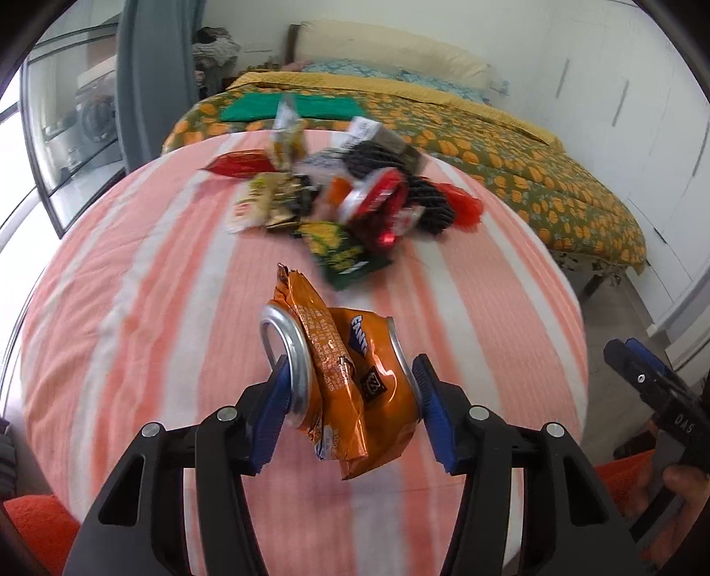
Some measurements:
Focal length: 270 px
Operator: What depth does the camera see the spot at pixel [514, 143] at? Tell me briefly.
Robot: Approximately 766 millimeters.
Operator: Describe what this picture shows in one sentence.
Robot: A gripper with black and blue fingers holds a crumpled orange wrapper above a striped, cloth-covered surface with a pile of assorted items on it, in a room with a bed in the background.
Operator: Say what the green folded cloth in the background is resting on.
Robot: The green cloth is on the bed.
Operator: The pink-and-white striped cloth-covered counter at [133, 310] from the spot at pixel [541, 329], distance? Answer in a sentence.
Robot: I get 353 millimeters.
